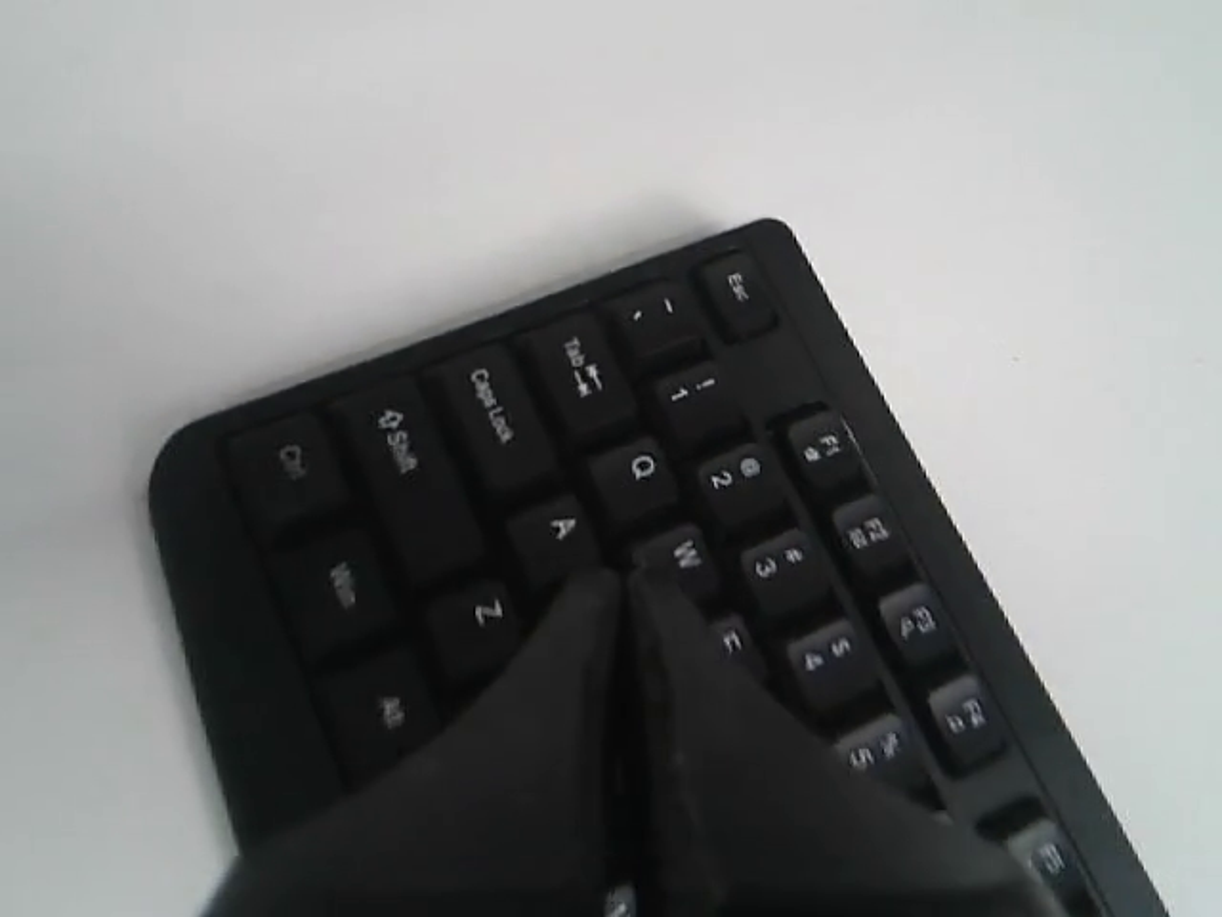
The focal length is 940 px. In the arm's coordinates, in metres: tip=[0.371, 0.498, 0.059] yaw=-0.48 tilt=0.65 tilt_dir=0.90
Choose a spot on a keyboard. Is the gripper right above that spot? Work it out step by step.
Keyboard: pixel (371, 526)
Going straight down, the gripper lands at: (557, 687)
Error right in the image ≈ -0.037 m
Error up in the image ≈ 0.028 m
Image right, in the arm's axes = (cos(yaw), sin(yaw)) = (cos(-0.48), sin(-0.48)) = (0.887, -0.462)
Image up, in the arm's axes = (-sin(yaw), cos(yaw)) = (0.462, 0.887)
Move = error right · image right + error up · image up = -0.037 · (0.887, -0.462) + 0.028 · (0.462, 0.887) = (-0.020, 0.042) m
New position = tip + move = (0.371, 0.498) + (-0.020, 0.042) = (0.351, 0.540) m
Length of the move = √((-0.020)² + 0.042²) = 0.047 m
Lined up (within 0.02 m)? 0.047 ≥ 0.02, so no
